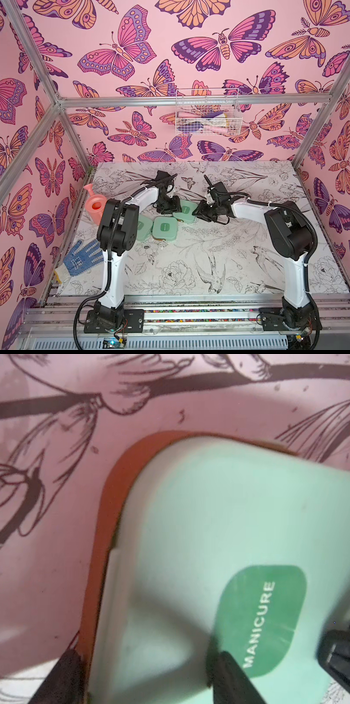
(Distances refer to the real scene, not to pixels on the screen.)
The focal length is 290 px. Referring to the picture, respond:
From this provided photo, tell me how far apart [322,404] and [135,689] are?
0.128 metres

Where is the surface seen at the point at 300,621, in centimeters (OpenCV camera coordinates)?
(4.6, 3.2, 11.7)

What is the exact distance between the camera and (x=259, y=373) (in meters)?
0.109

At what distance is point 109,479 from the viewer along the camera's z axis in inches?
3.55

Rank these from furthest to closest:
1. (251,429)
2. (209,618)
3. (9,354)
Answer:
(251,429)
(209,618)
(9,354)

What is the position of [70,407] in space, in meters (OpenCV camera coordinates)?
(-0.031, -0.033, 0.079)

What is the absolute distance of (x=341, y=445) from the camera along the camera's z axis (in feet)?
0.472

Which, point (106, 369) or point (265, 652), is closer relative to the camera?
point (106, 369)

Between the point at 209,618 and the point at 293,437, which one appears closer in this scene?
the point at 209,618

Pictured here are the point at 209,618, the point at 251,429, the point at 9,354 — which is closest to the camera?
the point at 9,354

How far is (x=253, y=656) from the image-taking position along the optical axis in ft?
0.360

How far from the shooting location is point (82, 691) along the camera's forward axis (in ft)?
0.305

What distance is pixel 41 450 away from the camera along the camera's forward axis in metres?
0.079

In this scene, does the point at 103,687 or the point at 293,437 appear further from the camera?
the point at 293,437

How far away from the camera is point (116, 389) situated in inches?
3.32

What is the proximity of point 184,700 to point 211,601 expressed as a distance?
3.3cm

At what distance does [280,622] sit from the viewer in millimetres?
111

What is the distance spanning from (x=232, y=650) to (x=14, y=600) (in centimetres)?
7.2

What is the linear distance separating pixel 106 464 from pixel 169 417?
26mm

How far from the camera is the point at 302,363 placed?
118 mm

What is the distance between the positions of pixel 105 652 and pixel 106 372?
0.074 m

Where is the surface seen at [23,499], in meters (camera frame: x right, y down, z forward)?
(-0.044, -0.008, 0.081)

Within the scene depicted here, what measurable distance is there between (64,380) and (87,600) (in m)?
0.064
